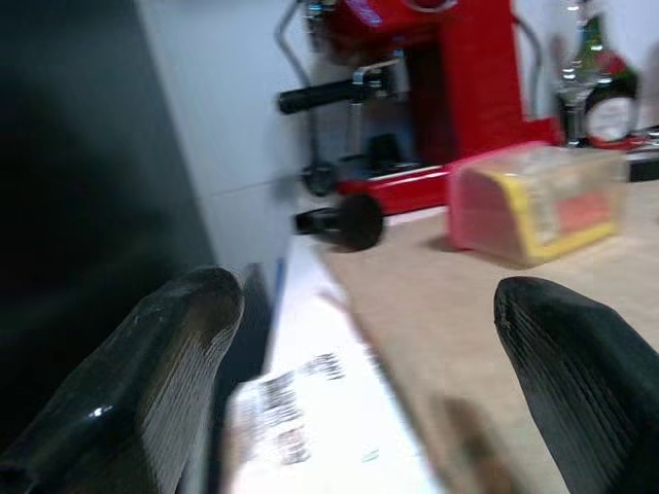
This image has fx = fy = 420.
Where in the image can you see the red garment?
This image doesn't seem to have a red garment in it.
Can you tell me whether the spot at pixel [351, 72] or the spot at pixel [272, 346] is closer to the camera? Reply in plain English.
Should be the spot at pixel [272, 346].
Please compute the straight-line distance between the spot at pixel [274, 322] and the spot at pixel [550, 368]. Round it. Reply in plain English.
Best guess: 0.20 meters.
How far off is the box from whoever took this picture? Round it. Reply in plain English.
About 0.25 meters.
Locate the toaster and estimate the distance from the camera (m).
The camera can't see the toaster from here.
